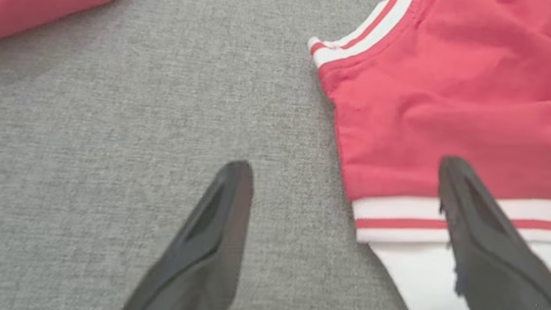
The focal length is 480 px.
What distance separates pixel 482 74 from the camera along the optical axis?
8.11 inches

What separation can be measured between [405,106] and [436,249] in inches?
2.21

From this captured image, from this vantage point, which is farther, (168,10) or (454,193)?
(168,10)

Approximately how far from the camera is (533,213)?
0.169 m

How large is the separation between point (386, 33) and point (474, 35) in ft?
0.140

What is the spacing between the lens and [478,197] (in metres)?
0.086

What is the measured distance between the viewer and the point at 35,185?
16.7 centimetres

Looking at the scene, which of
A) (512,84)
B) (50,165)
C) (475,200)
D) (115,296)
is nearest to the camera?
(475,200)

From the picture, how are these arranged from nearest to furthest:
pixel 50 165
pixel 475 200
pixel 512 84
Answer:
pixel 475 200 < pixel 50 165 < pixel 512 84

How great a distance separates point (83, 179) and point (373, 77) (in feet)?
0.379

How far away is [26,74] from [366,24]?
0.147 m

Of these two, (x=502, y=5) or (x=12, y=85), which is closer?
(x=12, y=85)

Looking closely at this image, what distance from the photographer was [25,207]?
16.3 centimetres

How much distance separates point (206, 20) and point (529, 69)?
0.496 ft

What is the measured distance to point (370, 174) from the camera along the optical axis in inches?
6.65

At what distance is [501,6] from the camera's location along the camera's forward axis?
21.5cm

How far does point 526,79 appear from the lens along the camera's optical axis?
0.207 meters

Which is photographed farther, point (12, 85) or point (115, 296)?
point (12, 85)

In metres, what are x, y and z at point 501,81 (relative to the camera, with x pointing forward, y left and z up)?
(0.206, -0.103, 0.033)

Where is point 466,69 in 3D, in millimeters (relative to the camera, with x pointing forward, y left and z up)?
(207, -87, 39)

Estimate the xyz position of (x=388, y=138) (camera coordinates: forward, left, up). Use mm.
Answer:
(175, -42, 6)

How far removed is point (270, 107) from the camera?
7.64 inches

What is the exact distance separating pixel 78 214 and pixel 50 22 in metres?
0.094
